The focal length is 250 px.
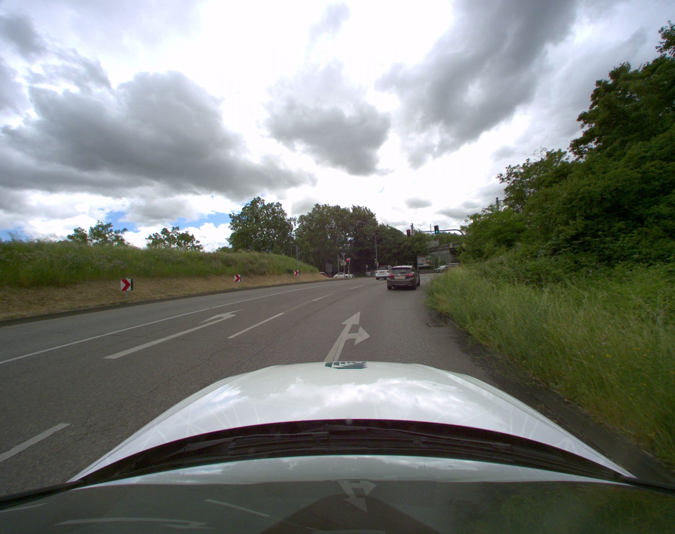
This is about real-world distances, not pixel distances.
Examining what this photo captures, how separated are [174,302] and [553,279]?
14807 mm

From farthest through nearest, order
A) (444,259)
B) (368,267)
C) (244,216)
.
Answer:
(368,267)
(444,259)
(244,216)

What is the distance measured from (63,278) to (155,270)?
15.4 feet

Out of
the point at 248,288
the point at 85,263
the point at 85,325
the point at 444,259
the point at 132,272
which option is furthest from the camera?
the point at 444,259

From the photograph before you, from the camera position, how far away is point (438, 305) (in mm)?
6900

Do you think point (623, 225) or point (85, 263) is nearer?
point (623, 225)

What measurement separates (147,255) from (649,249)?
917 inches

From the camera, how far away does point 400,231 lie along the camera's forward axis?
6316cm

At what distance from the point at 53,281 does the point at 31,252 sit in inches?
103

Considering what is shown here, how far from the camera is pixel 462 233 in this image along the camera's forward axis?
30529 millimetres

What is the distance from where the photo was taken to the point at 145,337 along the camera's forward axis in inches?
220

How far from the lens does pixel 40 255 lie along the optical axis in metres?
10.8

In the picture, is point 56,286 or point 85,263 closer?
point 56,286

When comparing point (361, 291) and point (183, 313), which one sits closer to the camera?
point (183, 313)

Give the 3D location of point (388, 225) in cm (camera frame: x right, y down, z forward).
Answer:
(1233, -1071, 6783)

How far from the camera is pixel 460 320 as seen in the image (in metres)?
5.29

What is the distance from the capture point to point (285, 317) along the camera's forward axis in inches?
297

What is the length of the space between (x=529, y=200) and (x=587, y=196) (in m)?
3.02

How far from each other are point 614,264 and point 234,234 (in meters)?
51.6

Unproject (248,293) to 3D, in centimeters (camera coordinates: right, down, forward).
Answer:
(-571, 167, 1541)

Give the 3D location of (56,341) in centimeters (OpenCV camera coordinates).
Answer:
(-607, 158, 536)

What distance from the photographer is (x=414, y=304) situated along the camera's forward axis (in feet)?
32.4

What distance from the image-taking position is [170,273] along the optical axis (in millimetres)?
15741
